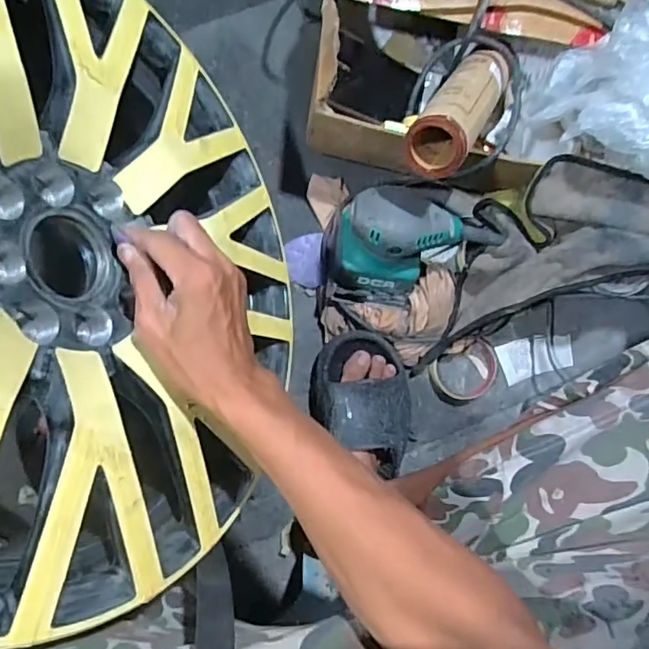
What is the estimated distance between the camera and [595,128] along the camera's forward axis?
1.699 ft

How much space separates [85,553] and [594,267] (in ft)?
1.767

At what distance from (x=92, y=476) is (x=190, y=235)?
172 mm

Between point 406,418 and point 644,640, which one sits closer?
point 644,640

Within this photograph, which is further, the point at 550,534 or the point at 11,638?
the point at 550,534

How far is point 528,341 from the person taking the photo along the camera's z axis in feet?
2.348

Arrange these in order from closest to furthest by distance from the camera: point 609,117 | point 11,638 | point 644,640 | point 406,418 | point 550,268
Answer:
point 11,638
point 644,640
point 609,117
point 550,268
point 406,418

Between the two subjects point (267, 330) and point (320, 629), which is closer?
point (320, 629)

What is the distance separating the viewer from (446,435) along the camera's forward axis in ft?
2.404

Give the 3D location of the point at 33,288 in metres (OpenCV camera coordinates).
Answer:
(-0.186, -0.023, 0.348)

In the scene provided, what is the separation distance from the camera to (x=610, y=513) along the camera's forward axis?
345 mm

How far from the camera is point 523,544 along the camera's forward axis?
0.366m

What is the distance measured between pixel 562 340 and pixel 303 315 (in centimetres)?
34.8

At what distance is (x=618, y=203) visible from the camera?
55.7 cm

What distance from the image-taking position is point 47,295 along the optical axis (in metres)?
0.354

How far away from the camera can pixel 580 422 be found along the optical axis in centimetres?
39.3

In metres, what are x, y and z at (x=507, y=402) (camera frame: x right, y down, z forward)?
(0.245, 0.105, 0.730)

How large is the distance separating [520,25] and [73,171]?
1.574 ft

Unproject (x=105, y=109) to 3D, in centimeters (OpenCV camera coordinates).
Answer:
(-15.8, -15.5, 39.4)

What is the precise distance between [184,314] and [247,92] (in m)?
0.422

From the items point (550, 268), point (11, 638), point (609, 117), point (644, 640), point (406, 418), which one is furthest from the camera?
point (406, 418)

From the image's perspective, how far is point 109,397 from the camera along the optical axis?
359 millimetres

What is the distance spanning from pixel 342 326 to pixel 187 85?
32.0cm
